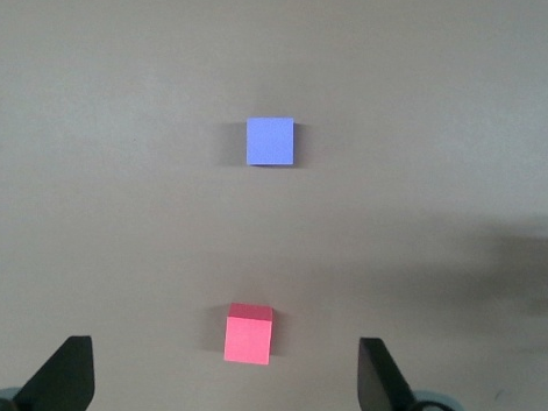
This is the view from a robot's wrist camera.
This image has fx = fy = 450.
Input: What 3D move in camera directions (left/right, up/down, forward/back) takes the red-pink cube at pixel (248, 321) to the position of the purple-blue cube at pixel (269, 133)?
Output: Right by 2.7 cm, up by 25.1 cm, back by 2.2 cm
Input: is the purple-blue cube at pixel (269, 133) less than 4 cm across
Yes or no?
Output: No
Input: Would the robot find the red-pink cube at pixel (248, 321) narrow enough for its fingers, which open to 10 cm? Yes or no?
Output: Yes
